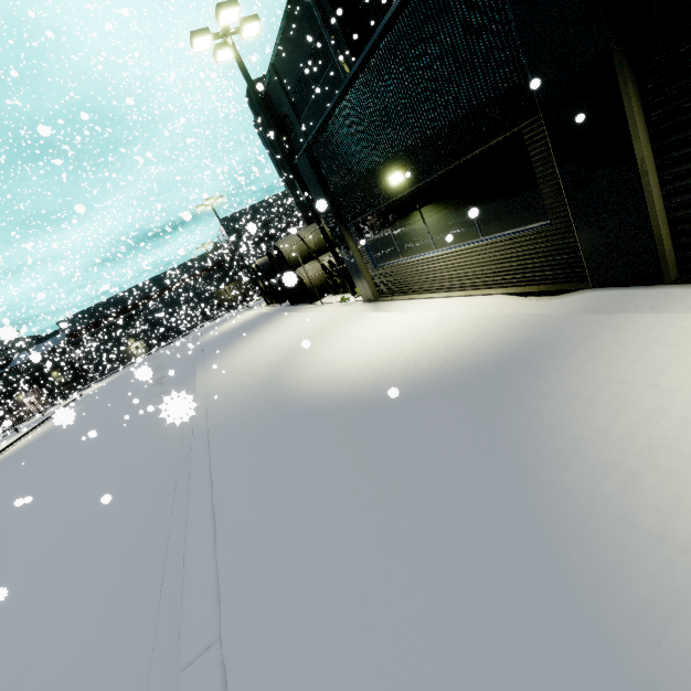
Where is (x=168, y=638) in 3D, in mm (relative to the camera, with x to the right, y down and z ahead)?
(-1575, 2606, 3167)

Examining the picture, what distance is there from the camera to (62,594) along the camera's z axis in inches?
189

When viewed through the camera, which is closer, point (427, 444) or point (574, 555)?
point (574, 555)

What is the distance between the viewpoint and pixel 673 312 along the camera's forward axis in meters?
3.82

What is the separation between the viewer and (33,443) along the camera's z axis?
22.4 metres

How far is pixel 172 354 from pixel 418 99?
111 feet

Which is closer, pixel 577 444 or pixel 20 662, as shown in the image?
pixel 577 444

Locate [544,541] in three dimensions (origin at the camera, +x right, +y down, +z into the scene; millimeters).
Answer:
(1233, 1212, 2185)

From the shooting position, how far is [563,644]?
1722mm

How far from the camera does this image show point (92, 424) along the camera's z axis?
1779 cm

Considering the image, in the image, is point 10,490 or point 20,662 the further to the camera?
point 10,490

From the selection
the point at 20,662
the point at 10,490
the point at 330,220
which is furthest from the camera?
the point at 10,490

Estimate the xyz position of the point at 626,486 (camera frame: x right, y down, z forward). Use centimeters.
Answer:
(180, 90, 226)

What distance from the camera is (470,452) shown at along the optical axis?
3.19m

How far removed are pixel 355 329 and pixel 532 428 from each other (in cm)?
626

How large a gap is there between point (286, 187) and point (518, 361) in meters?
34.7

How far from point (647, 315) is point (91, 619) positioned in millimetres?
7016

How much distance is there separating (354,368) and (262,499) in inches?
120

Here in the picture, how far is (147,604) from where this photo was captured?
150 inches

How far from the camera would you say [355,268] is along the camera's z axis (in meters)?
11.7

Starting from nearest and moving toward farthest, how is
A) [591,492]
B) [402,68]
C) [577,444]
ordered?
[591,492] < [577,444] < [402,68]

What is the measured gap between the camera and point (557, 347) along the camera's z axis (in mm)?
4024

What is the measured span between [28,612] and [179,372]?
638 inches
